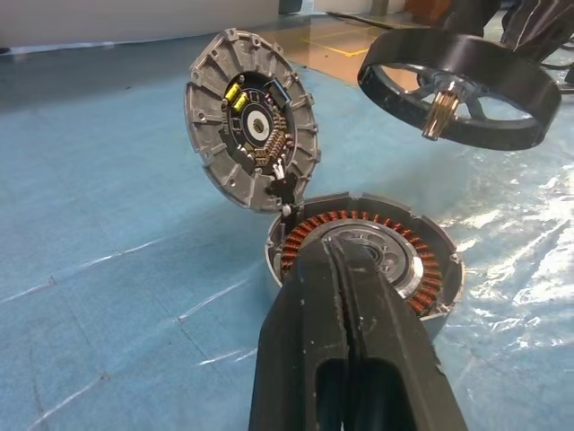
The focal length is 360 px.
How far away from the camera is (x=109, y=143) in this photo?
312 millimetres

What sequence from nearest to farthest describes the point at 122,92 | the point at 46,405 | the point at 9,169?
the point at 46,405, the point at 9,169, the point at 122,92

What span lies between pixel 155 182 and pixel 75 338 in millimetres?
134

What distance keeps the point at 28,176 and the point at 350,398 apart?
0.301 m

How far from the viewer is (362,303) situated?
67 millimetres

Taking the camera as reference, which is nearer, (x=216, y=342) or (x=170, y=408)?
(x=170, y=408)

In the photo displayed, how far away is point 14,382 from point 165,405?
66 mm

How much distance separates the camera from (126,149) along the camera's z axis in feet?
1.001

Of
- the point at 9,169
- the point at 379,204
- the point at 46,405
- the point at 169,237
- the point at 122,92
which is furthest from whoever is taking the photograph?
the point at 122,92

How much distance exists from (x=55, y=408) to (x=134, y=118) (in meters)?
0.289

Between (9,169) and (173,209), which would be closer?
(173,209)

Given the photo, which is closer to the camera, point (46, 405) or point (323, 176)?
point (46, 405)

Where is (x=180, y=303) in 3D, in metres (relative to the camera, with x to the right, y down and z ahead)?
(-0.055, 0.043, 0.180)

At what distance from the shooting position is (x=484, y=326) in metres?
0.177

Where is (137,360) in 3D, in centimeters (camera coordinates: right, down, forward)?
(-6.7, 6.2, 15.5)

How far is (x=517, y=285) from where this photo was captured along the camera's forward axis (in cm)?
20.1

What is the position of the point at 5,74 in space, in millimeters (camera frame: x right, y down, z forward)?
(-363, -190, 442)

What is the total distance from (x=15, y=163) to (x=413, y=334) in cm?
33.3

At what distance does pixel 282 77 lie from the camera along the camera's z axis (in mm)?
190

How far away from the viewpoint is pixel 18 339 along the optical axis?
0.160 metres

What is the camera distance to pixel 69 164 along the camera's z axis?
0.923ft

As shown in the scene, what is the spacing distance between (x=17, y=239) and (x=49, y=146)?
0.126 metres

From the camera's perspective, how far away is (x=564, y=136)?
1.220 ft
